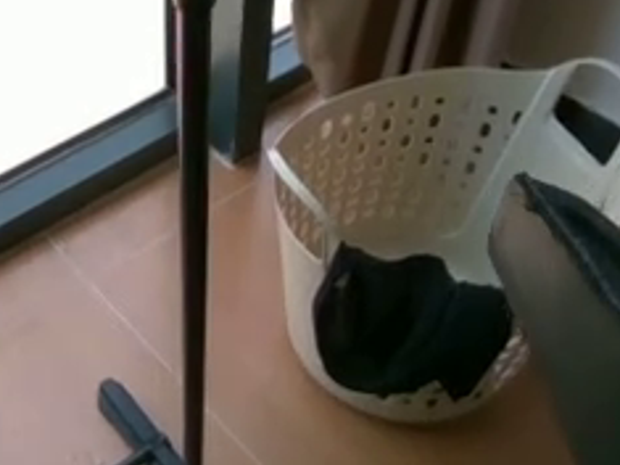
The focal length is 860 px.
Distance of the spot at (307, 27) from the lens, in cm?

143.9

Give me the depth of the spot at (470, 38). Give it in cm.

138.2

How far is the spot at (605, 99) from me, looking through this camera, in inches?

47.7

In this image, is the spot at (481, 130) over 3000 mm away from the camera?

No

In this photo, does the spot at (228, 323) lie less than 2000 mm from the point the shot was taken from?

Yes

